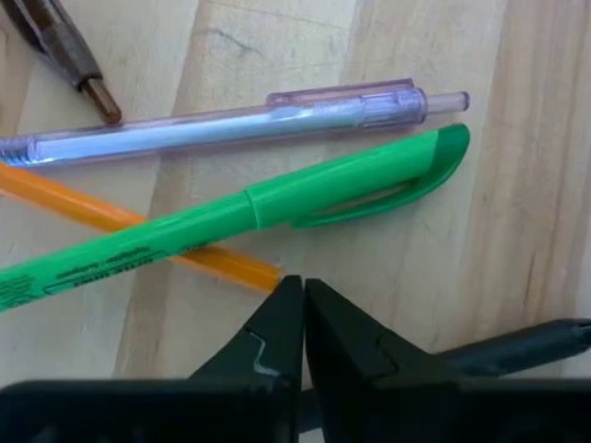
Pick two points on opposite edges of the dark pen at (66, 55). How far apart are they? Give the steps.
Real size ≈ 1.2 cm
Edge pixels: (53, 65), (85, 43)
Size in pixels = √((85 - 53)² + (65 - 43)²) = 39 px
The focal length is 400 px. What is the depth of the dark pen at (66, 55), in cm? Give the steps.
Depth = focal length · real size / size in pixels = 400 · 1.2 / 39 = 12.3 cm
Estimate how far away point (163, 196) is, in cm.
12.2
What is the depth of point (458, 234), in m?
0.120
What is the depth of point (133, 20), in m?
0.124
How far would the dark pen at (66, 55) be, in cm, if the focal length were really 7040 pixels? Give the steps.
Depth = focal length · real size / size in pixels = 7040 · 1.2 / 39 = 216.6 cm
